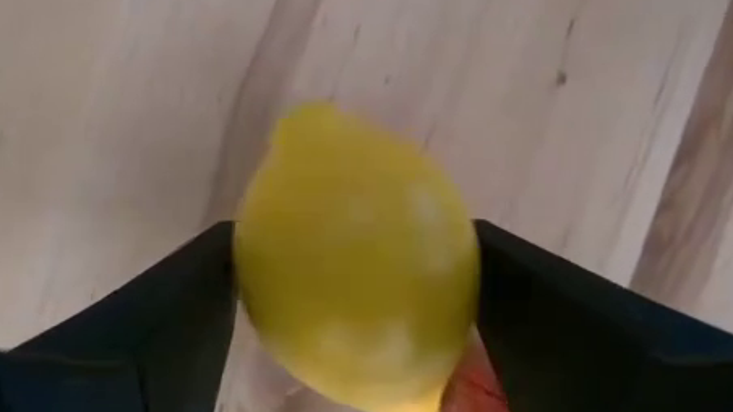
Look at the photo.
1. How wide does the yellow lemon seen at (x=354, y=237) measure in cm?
4.4 centimeters
